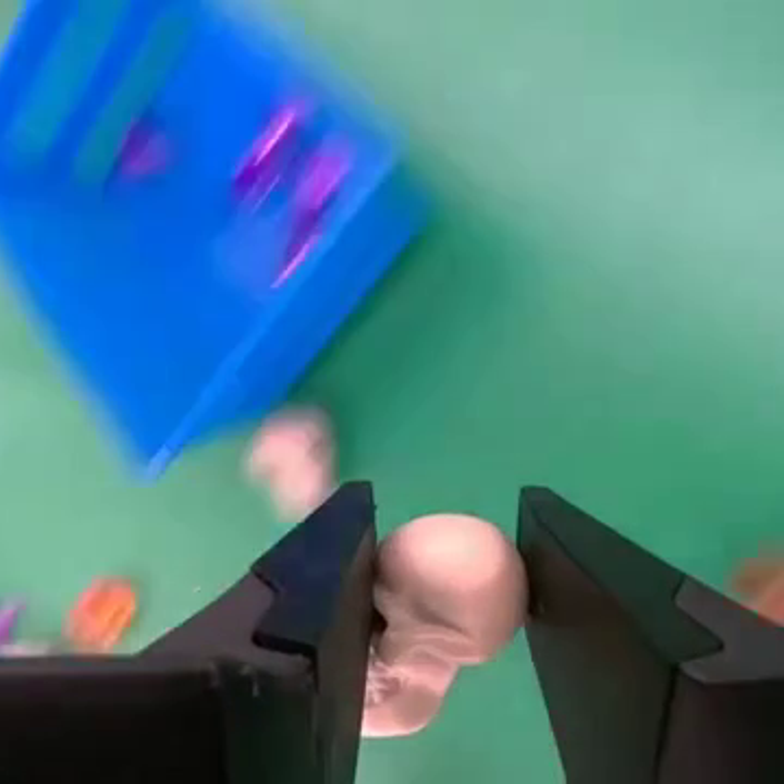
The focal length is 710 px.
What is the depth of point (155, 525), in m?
0.28
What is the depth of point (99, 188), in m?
0.28
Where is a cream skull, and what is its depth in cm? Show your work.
Pixel: (449, 573)
Edges: (386, 623), (514, 633)
Size in the image = sqrt((514 - 386)**2 + (633 - 623)**2) = 128 px
Actual size ~ 1.7 cm
Distance from the camera = focal length * actual size / size in the image = 710 * 1.7 / 128 = 9.4 cm
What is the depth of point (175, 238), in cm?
27.2
